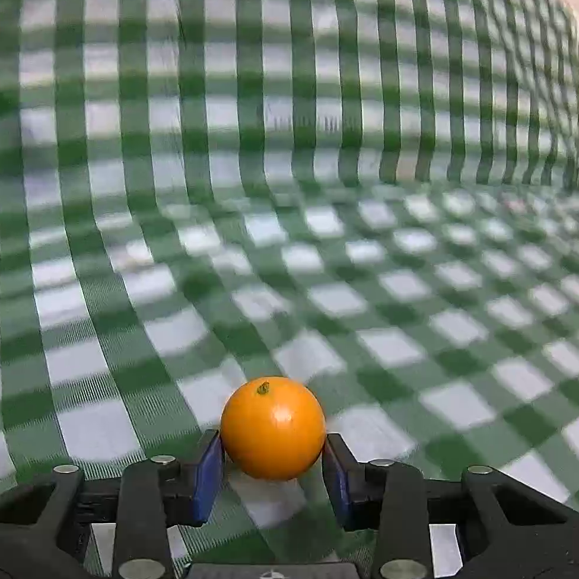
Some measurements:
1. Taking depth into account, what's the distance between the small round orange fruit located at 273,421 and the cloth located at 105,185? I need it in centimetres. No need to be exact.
33
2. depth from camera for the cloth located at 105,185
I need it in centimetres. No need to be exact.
37
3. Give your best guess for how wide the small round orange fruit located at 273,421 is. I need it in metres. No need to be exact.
0.03
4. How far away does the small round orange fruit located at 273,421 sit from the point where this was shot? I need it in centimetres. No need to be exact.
13
